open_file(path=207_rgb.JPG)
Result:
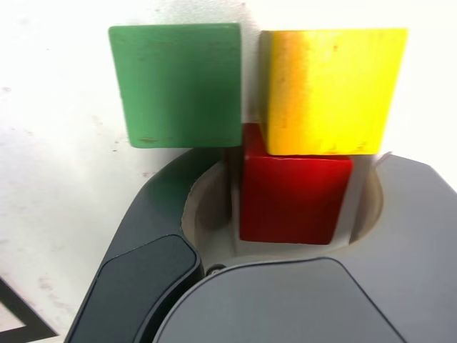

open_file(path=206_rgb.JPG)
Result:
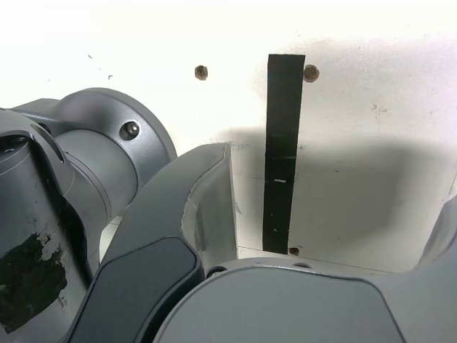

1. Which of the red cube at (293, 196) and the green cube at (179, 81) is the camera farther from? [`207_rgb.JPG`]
red cube
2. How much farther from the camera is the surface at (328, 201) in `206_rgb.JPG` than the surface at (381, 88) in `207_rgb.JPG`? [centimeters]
10.2
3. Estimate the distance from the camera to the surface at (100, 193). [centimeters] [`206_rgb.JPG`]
16.3
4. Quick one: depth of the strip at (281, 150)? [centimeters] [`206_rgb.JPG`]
18.4
